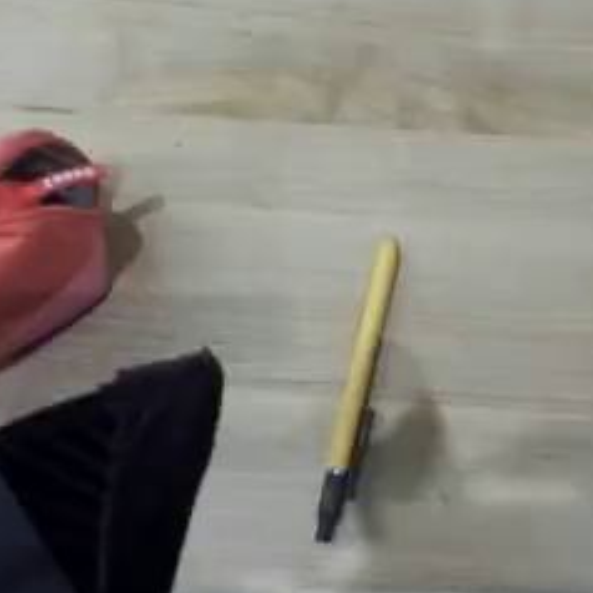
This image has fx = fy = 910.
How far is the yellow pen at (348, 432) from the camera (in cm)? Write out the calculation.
True span ≈ 14.6 cm
Edges: (324, 540), (394, 240)
Apparent span = √((394 - 324)² + (540 - 240)²) = 308 px
Depth = focal length · true span / apparent span = 910 · 14.6 / 308 = 43.1 cm
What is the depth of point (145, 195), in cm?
46.0
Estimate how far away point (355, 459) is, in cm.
42.7
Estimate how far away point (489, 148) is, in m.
0.458
